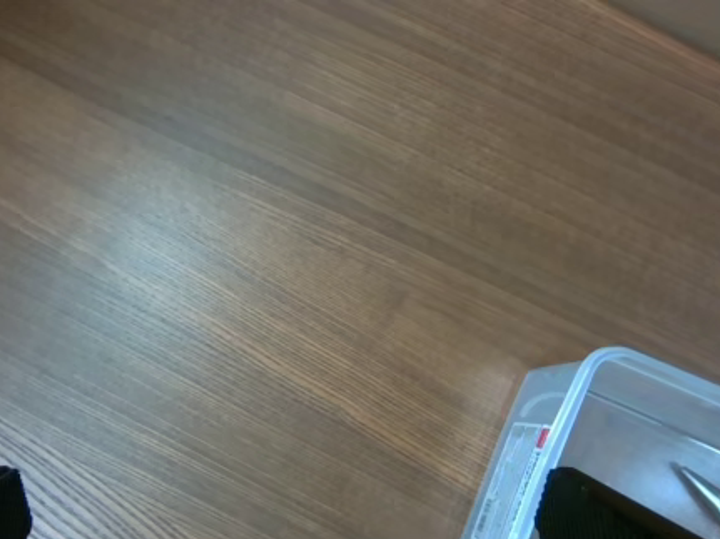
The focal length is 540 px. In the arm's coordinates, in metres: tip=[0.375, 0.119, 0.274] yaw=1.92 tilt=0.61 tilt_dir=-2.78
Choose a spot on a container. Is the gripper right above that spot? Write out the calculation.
Container: at (615, 416)
Going straight down, the gripper lands at: (289, 412)
Error right in the image ≈ 0.229 m
Error up in the image ≈ -0.002 m
Image right, in the arm's axes = (cos(yaw), sin(yaw)) = (cos(1.92), sin(1.92)) = (-0.342, 0.940)
Image up, in the arm's axes = (-sin(yaw), cos(yaw)) = (-0.940, -0.342)
Move = error right × image right + error up × image up = 0.229 × (-0.342, 0.940) + (-0.002) × (-0.940, -0.342) = (-0.076, 0.216) m
Target = tip + move = (0.375, 0.119) + (-0.076, 0.216) = (0.299, 0.335) m
Distance to move = √((-0.076)² + 0.216²) = 0.229 m
Lined up (within 0.02 m)? 0.229 ≥ 0.02, so no
